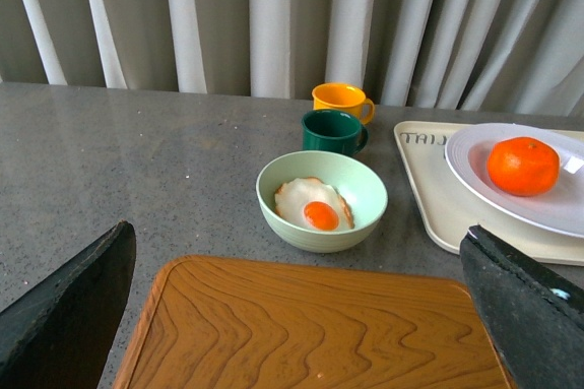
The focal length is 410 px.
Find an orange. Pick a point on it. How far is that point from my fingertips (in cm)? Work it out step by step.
Where the fingertips would meet: at (293, 236), depth ≈ 10.2 cm
Orange: at (521, 163), depth ≈ 45.0 cm
Ahead = object depth − fingertip depth = 45.0 − 10.2 = 34.8 cm
Right of the fingertips ≈ 28.6 cm
Down from the fingertips ≈ -0.8 cm
Straight-line distance = √(ahead² + right² + down²) = √(34.8² + 28.6² + (-0.8)²) = 45.1 cm
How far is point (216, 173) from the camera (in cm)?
51.7
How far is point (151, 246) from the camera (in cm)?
40.8
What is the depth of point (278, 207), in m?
0.416
